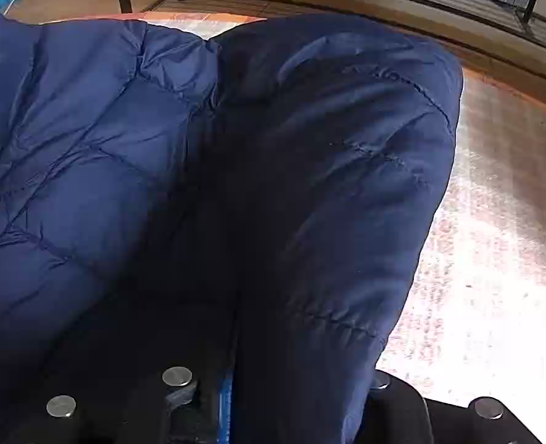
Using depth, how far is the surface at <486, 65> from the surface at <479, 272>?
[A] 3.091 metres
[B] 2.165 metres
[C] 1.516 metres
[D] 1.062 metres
[D]
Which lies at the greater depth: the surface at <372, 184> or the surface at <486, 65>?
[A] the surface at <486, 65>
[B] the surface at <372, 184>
[A]
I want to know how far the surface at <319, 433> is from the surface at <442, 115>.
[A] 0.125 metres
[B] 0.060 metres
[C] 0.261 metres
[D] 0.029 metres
[A]
